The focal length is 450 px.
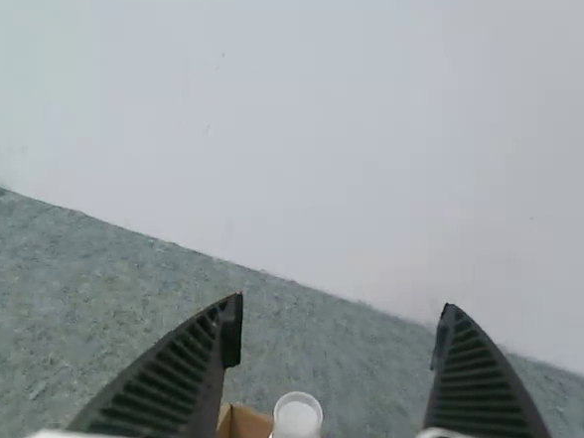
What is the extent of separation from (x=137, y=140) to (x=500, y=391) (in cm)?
41.0

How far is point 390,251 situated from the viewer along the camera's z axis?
0.419 m

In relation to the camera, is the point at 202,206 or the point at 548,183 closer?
the point at 548,183

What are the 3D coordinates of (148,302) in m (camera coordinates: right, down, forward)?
(-0.133, 0.077, 0.416)

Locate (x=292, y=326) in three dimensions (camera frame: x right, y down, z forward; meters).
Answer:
(0.000, 0.101, 0.423)

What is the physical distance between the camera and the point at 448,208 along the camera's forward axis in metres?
0.378

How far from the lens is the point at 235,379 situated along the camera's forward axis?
0.366 metres

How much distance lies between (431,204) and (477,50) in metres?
0.127

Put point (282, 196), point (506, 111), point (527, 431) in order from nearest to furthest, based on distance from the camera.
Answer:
1. point (527, 431)
2. point (506, 111)
3. point (282, 196)

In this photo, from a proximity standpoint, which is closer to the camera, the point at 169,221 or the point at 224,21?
the point at 224,21

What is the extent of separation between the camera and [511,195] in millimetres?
356

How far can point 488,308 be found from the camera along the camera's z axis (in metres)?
0.420

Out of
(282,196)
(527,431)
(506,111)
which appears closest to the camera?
(527,431)

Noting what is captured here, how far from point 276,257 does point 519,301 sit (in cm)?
23.2

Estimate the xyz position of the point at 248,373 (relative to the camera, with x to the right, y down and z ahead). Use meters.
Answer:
(-0.036, 0.128, 0.371)

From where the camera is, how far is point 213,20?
34.9 cm

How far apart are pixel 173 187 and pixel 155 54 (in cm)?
13.0

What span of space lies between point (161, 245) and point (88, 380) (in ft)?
0.550

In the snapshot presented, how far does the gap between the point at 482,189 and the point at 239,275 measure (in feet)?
0.812

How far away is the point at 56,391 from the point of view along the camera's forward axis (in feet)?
1.092

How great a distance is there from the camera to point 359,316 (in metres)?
0.448

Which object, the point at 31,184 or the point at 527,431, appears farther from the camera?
the point at 31,184

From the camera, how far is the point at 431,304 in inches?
17.19
